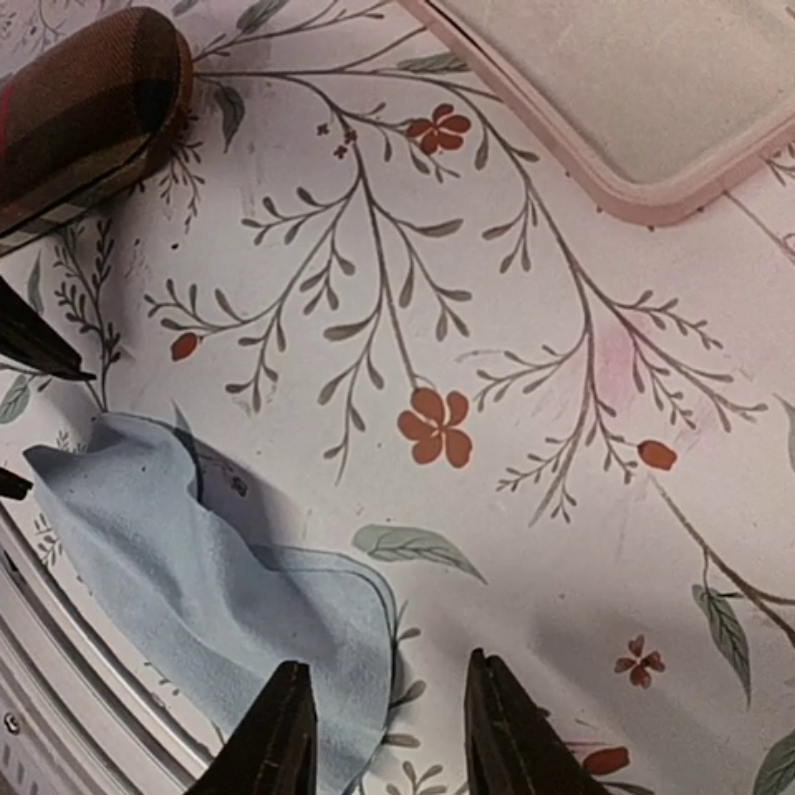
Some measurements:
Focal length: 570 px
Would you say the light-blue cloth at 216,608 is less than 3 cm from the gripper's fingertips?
Nope.

